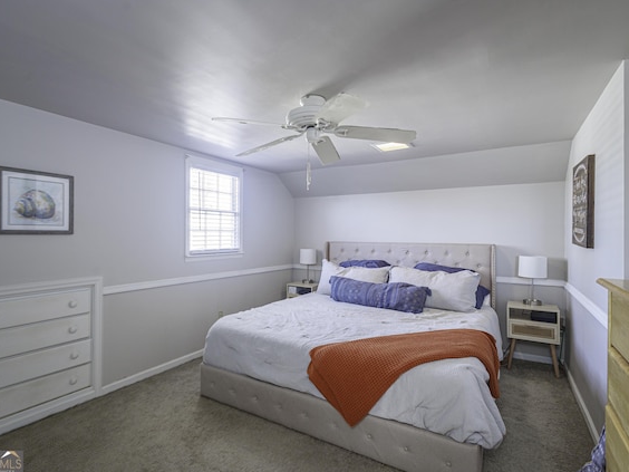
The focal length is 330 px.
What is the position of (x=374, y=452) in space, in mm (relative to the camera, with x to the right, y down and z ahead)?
(377, 1370, 2088)

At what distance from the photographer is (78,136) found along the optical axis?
2835mm

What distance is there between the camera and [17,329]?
2.47 m

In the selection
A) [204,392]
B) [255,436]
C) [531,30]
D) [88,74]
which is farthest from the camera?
[204,392]

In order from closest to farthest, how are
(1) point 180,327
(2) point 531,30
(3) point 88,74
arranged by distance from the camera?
(2) point 531,30
(3) point 88,74
(1) point 180,327

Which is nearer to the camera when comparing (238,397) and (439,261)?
(238,397)

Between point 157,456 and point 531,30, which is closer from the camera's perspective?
point 531,30

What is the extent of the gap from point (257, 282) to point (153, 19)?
12.4 feet

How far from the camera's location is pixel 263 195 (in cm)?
495

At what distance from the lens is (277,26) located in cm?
151

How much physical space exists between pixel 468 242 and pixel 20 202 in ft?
15.1

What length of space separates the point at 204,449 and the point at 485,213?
388 cm

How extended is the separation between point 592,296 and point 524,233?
63.7 inches

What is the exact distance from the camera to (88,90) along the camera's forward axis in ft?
7.33

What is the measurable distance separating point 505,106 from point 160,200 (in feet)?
10.9

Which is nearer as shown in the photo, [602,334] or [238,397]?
[602,334]

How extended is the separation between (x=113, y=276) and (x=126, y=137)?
1.35 metres

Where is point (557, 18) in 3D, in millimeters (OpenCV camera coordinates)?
(1051, -943, 1447)

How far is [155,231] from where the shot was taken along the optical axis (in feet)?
11.4

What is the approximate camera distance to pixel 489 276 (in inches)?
158

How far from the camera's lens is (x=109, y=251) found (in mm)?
3085

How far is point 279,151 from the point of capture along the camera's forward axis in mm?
3767

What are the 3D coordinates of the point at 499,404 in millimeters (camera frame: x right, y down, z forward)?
(1586, 1449, 2856)
